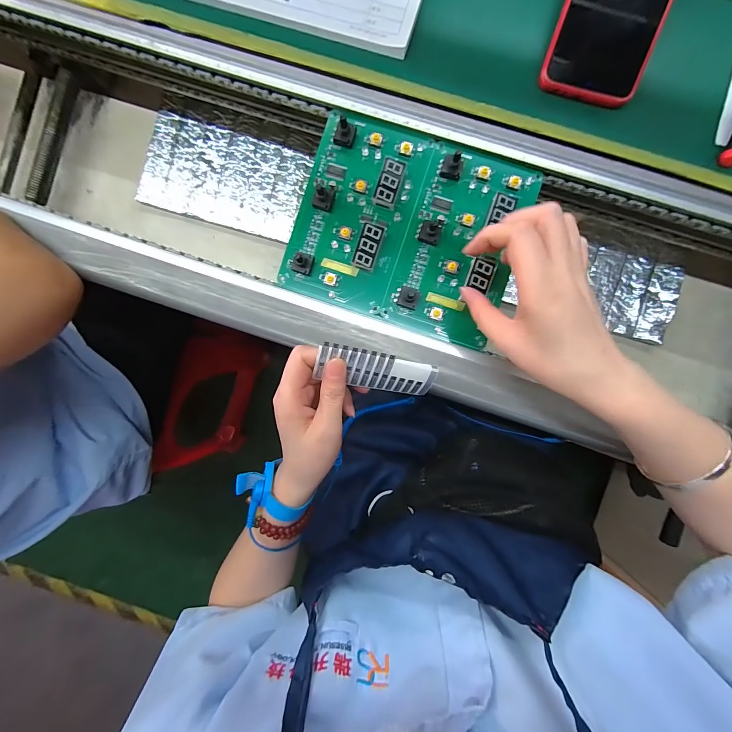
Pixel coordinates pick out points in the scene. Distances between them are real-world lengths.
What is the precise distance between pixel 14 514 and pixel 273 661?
40.4cm

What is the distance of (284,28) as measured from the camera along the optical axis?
0.292 metres

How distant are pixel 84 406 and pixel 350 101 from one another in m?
0.495

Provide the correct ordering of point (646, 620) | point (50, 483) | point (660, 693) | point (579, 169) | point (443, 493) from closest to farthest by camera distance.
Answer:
1. point (660, 693)
2. point (646, 620)
3. point (579, 169)
4. point (443, 493)
5. point (50, 483)

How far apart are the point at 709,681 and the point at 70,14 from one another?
26.29 inches

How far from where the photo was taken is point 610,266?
391mm

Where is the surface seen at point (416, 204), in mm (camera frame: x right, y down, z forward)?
(45, -146, 303)

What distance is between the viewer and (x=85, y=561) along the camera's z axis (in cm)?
109.2

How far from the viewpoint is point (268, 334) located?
0.294m

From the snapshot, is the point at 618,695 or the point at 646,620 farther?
the point at 646,620

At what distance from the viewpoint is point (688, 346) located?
0.392 meters

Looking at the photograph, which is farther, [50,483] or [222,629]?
[50,483]

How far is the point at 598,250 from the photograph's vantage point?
1.284 feet

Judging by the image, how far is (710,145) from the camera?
28.4 cm

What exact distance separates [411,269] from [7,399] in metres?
0.478

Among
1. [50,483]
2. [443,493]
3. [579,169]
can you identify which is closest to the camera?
[579,169]

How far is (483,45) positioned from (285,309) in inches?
11.35

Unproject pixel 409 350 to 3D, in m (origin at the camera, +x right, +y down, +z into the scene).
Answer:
(0.038, -0.014, 0.297)

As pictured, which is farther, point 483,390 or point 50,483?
point 50,483

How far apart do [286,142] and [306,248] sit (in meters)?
0.189

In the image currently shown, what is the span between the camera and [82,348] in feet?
1.591

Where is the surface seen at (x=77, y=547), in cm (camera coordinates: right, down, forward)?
(-92.0, 57.7, 107.0)

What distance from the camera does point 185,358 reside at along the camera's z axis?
59.6cm
